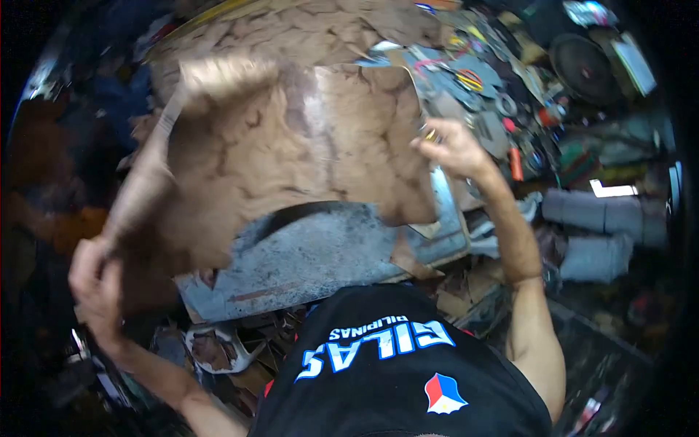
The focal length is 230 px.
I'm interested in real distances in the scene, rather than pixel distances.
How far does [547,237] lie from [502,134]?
1.270m

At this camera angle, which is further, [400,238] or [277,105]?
[400,238]

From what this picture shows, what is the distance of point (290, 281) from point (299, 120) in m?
0.378

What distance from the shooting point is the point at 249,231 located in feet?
1.774

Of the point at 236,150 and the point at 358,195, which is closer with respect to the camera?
the point at 236,150

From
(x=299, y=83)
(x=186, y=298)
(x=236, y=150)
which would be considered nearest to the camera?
(x=236, y=150)

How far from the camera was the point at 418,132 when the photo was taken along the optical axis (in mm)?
294

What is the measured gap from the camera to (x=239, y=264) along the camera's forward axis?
1.759 feet

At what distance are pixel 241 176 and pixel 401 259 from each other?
40.5 cm

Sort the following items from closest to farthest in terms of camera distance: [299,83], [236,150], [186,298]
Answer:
[236,150] → [299,83] → [186,298]

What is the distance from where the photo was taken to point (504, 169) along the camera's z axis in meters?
0.598

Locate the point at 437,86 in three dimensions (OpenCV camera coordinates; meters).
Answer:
(0.304, -0.425, 0.580)

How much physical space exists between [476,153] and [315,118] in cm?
30.3

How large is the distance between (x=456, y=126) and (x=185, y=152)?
1.193 feet

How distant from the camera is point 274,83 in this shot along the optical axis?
329 mm

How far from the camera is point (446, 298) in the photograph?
1413mm

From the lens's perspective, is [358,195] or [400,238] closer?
[358,195]

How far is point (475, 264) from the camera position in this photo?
1457 mm

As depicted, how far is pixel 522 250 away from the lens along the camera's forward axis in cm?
26.4

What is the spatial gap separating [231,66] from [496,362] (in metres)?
0.500

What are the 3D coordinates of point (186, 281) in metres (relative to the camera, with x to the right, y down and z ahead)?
(-0.467, 0.185, 0.530)

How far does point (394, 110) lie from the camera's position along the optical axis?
1.032ft

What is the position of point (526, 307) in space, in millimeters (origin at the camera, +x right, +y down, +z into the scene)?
(253, 122, 213)
